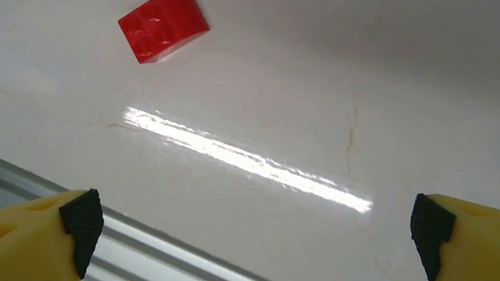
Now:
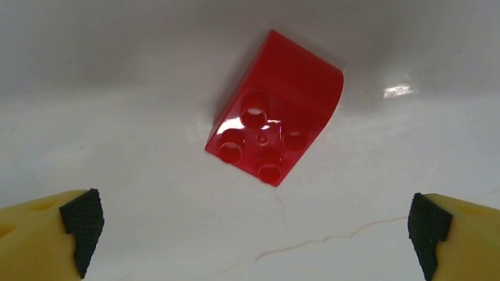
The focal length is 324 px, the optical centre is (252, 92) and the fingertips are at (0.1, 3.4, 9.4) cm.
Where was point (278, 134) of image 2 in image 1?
[155, 28]
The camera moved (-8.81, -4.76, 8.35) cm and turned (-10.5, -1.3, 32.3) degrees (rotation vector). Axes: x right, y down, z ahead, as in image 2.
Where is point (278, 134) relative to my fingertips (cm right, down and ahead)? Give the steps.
Same point in image 1: (155, 28)
Lens distortion: small
With the camera's turn undone = (155, 28) rotated by (10.5, 1.3, -32.3) degrees = (123, 31)
Disparity in x = 123 - 278 = -155 px
Pixels from centre = 123 - 252 = -129 px
Depth = (focal length × move right - pixels from centre × move ahead) / disparity = (324 × (-8.81) - (-129) × 8.35) / (-155) = (-2854.44 - (-1077.15)) / (-155) = -1777.29 / (-155) = 11.5 cm
Right of the camera = (x - centre x) × depth / focal length = (278 - 252) × 11.5 / 324 = 0.9 cm
Down from the camera = (y - centre y) × depth / focal length = (134 - 92) × 11.5 / 324 = 1.5 cm
Offset = (right, down, depth) - fingertips = (0.9, 1.5, 11.5) - (0.1, 3.4, 9.4) = (0.8, -1.9, 2.1) cm
If I closed now, would that point be between the fingertips? no
